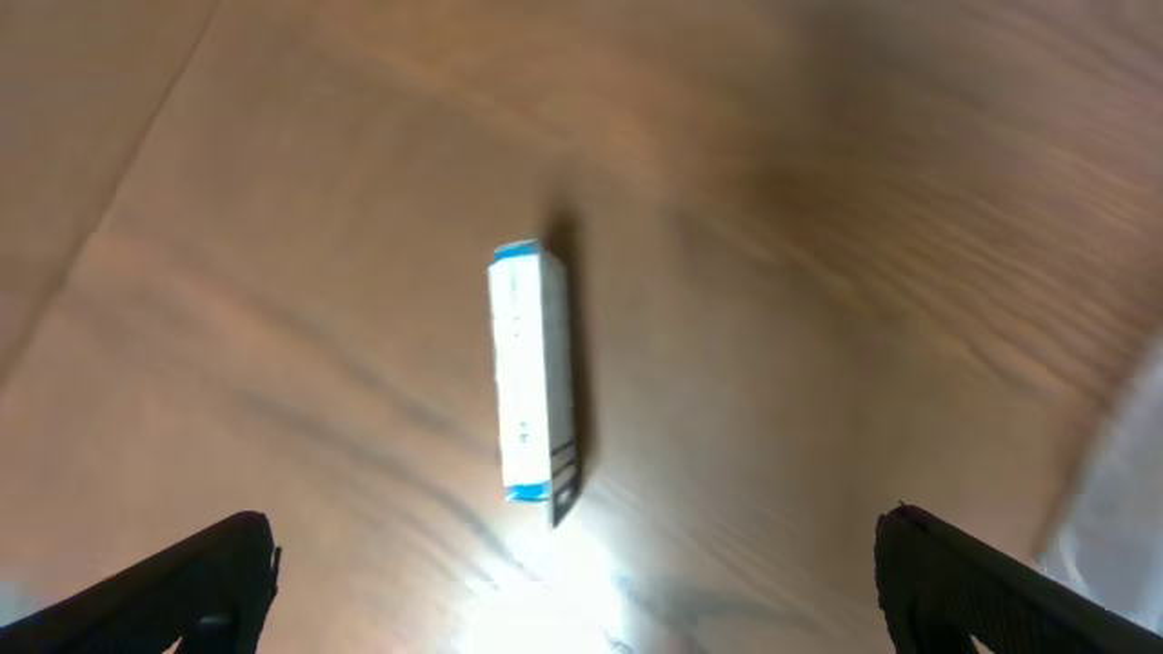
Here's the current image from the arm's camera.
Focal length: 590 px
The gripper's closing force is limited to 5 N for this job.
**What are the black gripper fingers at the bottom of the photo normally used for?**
They are used to grasp and hold objects.

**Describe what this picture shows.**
A slim white box with blue ends is on a brown wooden surface, with two dark gripper fingers at the lower corners and a pale object at the right edge.

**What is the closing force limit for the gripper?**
The closing force limit is 5 N.

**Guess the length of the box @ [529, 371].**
approx. 0.134 m

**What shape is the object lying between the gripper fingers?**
A long, narrow rectangular box.

